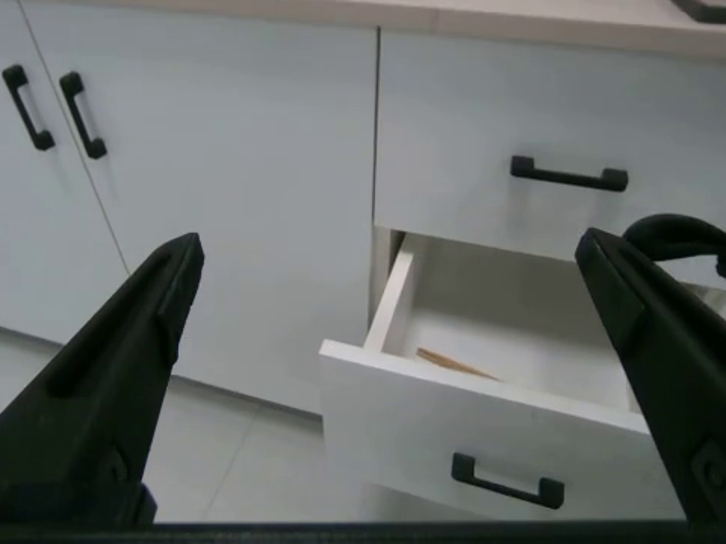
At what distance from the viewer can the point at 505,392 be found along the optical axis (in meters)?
0.407

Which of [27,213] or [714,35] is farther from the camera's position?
[27,213]

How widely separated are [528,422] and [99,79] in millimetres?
558

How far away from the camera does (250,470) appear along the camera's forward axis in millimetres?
863

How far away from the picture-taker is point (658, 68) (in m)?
0.394

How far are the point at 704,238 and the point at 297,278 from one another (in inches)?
17.86

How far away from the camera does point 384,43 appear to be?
0.435 metres

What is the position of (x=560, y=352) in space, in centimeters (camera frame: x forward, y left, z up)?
(65.0, -25.8, -10.6)

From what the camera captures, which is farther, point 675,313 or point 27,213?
point 27,213

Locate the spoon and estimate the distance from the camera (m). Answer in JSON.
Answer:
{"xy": [676, 234], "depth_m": 0.301}

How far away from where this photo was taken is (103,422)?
76mm

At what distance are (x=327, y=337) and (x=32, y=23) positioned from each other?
49.6cm

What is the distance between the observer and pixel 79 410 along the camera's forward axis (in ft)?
0.245

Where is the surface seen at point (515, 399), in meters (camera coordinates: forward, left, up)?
(0.401, -0.123, -0.103)

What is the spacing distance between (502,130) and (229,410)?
72.6 cm

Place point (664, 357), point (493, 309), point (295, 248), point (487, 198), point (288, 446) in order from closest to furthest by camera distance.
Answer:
point (664, 357) → point (487, 198) → point (295, 248) → point (493, 309) → point (288, 446)

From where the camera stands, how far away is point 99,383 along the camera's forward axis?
8.1 centimetres

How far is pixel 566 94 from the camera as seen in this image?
0.424 m
